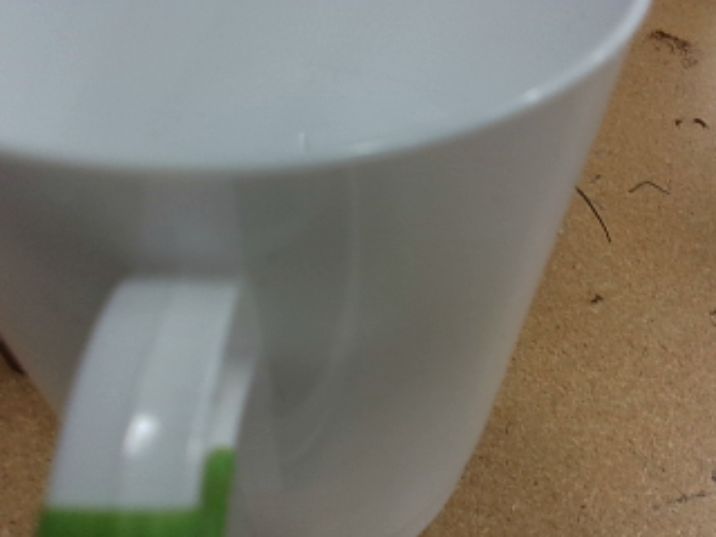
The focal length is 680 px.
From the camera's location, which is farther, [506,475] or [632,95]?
[632,95]

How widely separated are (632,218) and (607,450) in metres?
0.179

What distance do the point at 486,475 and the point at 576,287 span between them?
0.139 m

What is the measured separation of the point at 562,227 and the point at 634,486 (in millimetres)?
182

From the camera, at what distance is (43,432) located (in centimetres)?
35.4

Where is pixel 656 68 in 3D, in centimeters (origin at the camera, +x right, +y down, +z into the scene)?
(24.3, -16.9, 58.4)

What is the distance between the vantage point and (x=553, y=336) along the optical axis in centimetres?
38.9

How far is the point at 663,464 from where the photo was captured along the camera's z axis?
0.333m

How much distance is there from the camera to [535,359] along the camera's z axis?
379 mm

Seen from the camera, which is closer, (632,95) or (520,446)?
(520,446)

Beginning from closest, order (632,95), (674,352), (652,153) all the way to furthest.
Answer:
(674,352) < (652,153) < (632,95)

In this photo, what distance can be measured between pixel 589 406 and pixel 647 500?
53 millimetres

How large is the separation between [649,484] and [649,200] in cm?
21.3

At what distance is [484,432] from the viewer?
348 millimetres

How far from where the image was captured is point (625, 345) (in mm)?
383

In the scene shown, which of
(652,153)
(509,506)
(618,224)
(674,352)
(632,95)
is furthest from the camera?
(632,95)

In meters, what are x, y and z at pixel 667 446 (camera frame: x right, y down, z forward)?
(0.147, 0.088, 0.340)

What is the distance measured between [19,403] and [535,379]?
27.6 cm

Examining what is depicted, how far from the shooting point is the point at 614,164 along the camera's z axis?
49.6 centimetres

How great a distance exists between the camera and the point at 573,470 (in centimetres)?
33.2

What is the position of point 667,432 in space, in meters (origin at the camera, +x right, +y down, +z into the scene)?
(0.149, 0.082, 0.345)

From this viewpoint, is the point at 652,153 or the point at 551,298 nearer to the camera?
the point at 551,298

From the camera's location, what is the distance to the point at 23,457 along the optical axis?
34.4 cm
